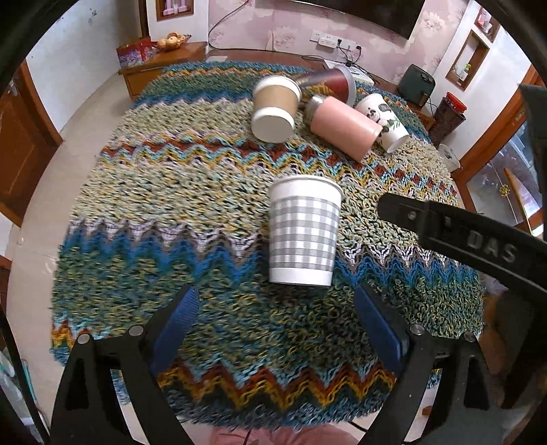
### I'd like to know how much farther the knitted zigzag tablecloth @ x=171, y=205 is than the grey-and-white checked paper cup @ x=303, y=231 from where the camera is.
0.059 m

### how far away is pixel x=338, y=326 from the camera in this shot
0.186 m

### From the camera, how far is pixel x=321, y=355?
0.172 m

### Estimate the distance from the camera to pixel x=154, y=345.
0.063 m

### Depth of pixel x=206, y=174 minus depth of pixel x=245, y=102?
-0.072 m

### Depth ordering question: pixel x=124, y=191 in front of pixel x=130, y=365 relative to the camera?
no

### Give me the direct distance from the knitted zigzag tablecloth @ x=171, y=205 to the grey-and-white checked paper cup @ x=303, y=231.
0.154 m

